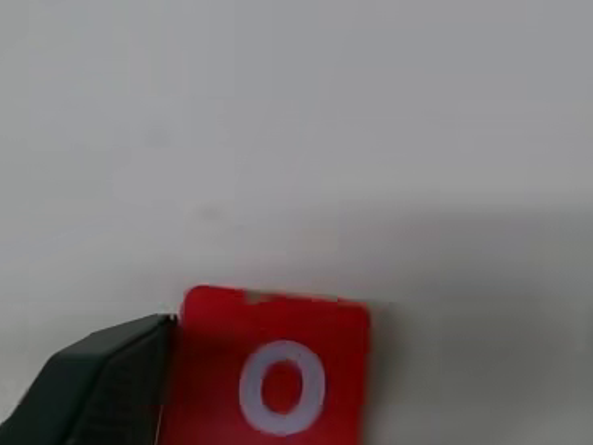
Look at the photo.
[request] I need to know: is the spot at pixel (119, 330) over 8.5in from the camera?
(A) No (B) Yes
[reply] (A)
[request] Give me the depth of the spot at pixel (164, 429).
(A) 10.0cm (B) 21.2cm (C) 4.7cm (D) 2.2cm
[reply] (A)
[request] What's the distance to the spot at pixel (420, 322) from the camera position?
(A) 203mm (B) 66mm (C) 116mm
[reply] (C)
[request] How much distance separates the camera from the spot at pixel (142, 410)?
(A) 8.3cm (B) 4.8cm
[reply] (A)
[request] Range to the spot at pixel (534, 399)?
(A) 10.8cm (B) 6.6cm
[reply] (A)
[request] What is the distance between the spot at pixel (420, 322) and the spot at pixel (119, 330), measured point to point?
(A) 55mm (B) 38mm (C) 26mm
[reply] (A)
